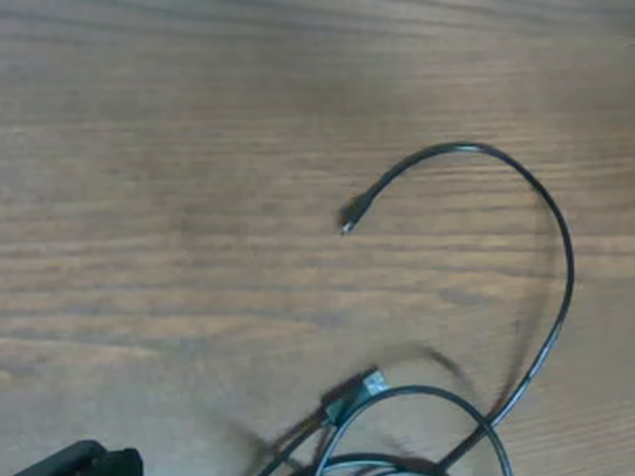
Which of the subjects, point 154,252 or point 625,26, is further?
point 625,26

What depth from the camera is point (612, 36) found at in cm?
49.4

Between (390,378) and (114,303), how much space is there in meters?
0.163

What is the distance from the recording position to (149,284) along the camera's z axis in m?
0.413

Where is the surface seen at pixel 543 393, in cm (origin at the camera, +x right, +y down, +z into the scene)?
(14.5, 10.0, 42.0)

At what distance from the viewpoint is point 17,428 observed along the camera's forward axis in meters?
0.388

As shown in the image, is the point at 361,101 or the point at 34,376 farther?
the point at 361,101

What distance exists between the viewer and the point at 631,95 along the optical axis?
48.3 centimetres

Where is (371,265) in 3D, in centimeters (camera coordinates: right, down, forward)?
(3.5, 1.7, 42.9)

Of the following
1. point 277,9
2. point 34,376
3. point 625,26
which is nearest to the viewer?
point 34,376

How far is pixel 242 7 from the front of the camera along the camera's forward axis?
1.518 ft

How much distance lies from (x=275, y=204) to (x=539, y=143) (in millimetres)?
189

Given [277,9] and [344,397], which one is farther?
[277,9]

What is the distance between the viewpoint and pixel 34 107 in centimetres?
43.1

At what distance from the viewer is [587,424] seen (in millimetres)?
418

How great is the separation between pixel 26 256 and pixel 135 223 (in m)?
0.058

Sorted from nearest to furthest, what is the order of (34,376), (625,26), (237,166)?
(34,376)
(237,166)
(625,26)

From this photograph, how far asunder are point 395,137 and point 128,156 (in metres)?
0.163

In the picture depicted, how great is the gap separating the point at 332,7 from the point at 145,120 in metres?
0.145

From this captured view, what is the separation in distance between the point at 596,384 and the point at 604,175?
5.91 inches

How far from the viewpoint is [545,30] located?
1.600 feet

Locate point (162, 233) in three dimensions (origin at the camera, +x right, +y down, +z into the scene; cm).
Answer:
(-8.7, -0.2, 42.1)

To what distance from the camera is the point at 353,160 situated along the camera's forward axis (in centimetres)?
44.5
